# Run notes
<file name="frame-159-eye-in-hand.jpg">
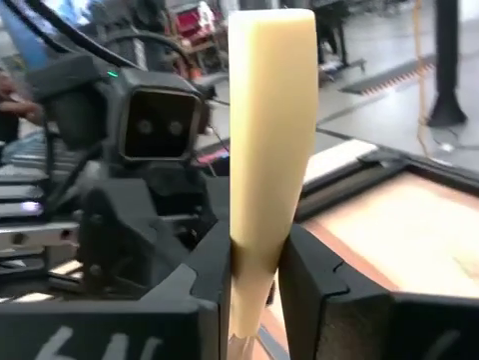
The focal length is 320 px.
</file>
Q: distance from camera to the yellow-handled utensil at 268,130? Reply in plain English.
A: Close to 6.8 centimeters.
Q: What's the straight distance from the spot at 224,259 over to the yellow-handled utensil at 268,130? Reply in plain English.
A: roughly 3.2 centimeters
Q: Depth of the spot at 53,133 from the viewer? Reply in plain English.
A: 21.7 centimeters from the camera.
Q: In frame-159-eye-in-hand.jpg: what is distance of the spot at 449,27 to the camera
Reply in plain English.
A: Looks like 223.0 centimeters.
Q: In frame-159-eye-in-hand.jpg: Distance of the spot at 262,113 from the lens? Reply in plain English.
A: Approximately 6.7 centimeters.
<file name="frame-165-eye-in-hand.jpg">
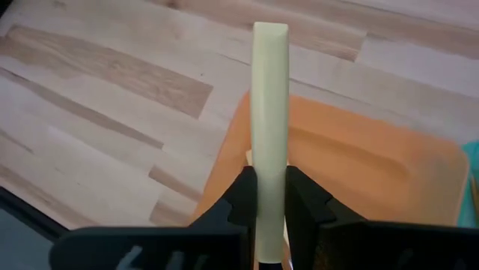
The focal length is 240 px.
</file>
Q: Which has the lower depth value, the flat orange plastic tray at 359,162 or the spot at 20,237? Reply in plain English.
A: the flat orange plastic tray at 359,162
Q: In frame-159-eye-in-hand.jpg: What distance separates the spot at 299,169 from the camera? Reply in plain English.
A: Approximately 7.5 centimeters.
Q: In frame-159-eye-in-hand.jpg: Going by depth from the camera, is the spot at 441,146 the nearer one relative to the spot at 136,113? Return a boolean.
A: False
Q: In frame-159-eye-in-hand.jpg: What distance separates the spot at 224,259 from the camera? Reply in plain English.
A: It's 7.7 centimeters away.
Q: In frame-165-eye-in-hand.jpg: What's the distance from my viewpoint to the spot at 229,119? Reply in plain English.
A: About 29.3 centimeters.
